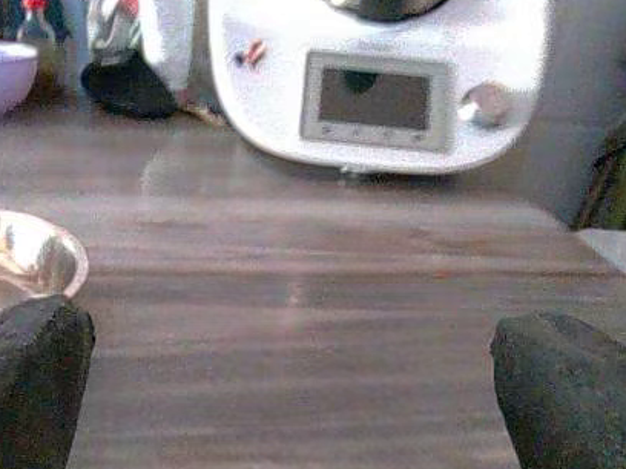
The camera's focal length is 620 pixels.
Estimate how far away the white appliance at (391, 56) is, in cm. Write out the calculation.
Physical span: about 28.1 cm
Edge pixels: (212, 56), (545, 56)
Span in the image = 545 - 212 = 333 px
Distance = focal length * physical span / span in the image = 620 * 28.1 / 333 = 52.3 cm
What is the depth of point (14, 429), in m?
0.071
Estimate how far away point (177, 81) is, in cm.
71.6
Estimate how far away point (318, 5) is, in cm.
53.9
